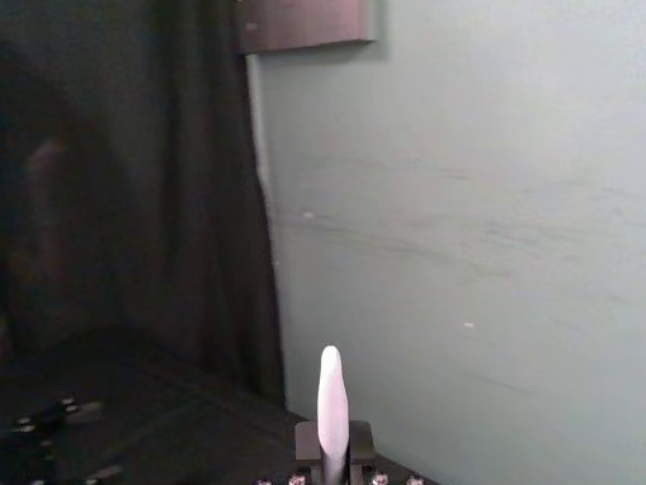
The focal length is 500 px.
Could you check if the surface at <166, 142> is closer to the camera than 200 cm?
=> yes
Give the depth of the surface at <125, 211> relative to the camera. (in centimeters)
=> 88.8
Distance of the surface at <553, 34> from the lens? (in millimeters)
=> 630
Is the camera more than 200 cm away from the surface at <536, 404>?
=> no
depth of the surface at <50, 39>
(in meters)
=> 0.750
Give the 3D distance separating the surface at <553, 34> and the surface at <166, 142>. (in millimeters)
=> 626
